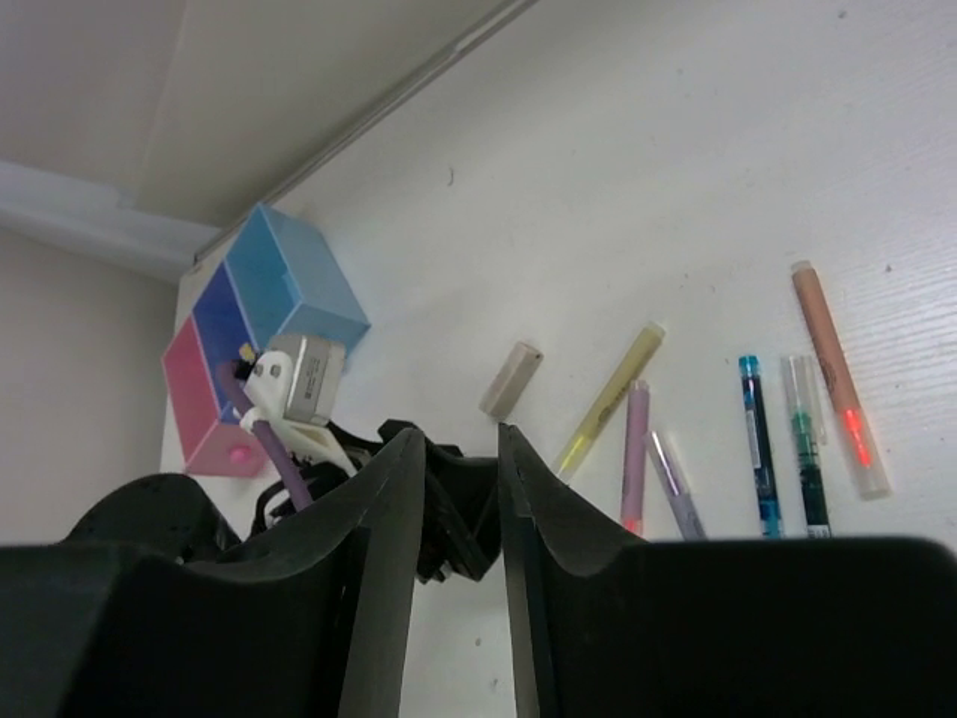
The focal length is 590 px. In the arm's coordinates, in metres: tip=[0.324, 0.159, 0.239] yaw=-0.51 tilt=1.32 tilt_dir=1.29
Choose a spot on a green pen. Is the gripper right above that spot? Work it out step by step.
Green pen: pixel (796, 367)
Where the gripper would land: (745, 509)
Offset right in the image ≈ 0.039 m
Offset up in the image ≈ 0.066 m
Image right, in the arm's axes = (cos(yaw), sin(yaw)) = (cos(-0.51), sin(-0.51)) = (0.873, -0.488)
Image up, in the arm's axes = (-sin(yaw), cos(yaw)) = (0.488, 0.873)
Move = offset right · image right + offset up · image up = 0.039 · (0.873, -0.488) + 0.066 · (0.488, 0.873) = (0.066, 0.039) m
Goal = tip + move = (0.324, 0.159) + (0.066, 0.039) = (0.390, 0.198) m
Distance to move = √(0.066² + 0.039²) = 0.077 m
Lined up (within 0.02 m)? 0.077 ≥ 0.02, so no
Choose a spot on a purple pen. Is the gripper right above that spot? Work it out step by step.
Purple pen: pixel (639, 397)
Where the gripper would land: (745, 509)
Offset right in the image ≈ -0.047 m
Offset up in the image ≈ 0.068 m
Image right, in the arm's axes = (cos(yaw), sin(yaw)) = (cos(-0.51), sin(-0.51)) = (0.873, -0.488)
Image up, in the arm's axes = (-sin(yaw), cos(yaw)) = (0.488, 0.873)
Move = offset right · image right + offset up · image up = -0.047 · (0.873, -0.488) + 0.068 · (0.488, 0.873) = (-0.008, 0.082) m
Goal = tip + move = (0.324, 0.159) + (-0.008, 0.082) = (0.316, 0.241) m
Distance to move = √((-0.008)² + 0.082²) = 0.082 m
Lined up (within 0.02 m)? 0.082 ≥ 0.02, so no
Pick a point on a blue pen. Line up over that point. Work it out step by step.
Blue pen: pixel (758, 442)
Where the gripper would land: (745, 509)
Offset right in the image ≈ 0.015 m
Offset up in the image ≈ 0.031 m
Image right, in the arm's axes = (cos(yaw), sin(yaw)) = (cos(-0.51), sin(-0.51)) = (0.873, -0.488)
Image up, in the arm's axes = (-sin(yaw), cos(yaw)) = (0.488, 0.873)
Move = offset right · image right + offset up · image up = 0.015 · (0.873, -0.488) + 0.031 · (0.488, 0.873) = (0.028, 0.020) m
Goal = tip + move = (0.324, 0.159) + (0.028, 0.020) = (0.352, 0.179) m
Distance to move = √(0.028² + 0.020²) = 0.034 m
Lined up before the move (within 0.02 m)? 0.034 ≥ 0.02, so no
